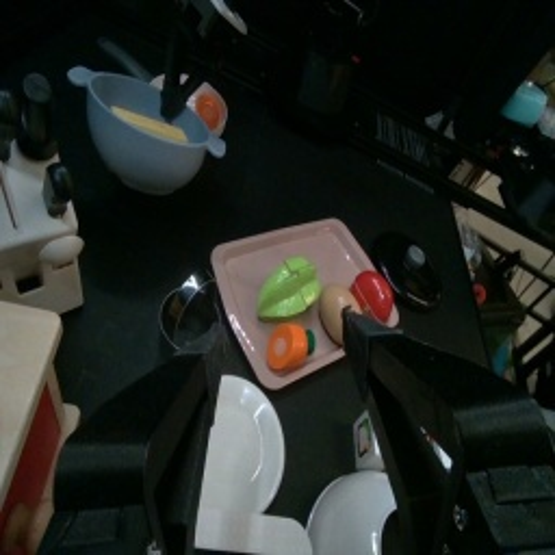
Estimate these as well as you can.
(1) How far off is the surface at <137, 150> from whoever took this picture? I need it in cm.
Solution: Around 36.6 centimeters.
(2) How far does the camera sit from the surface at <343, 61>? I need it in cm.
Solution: Around 64.7 centimeters.
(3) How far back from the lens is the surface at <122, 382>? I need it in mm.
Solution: Around 331 millimeters.
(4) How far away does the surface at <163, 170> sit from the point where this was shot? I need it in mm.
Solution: Around 384 millimeters.
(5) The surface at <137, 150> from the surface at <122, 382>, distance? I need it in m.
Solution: Around 0.184 meters.
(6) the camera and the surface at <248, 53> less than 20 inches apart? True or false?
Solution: False.
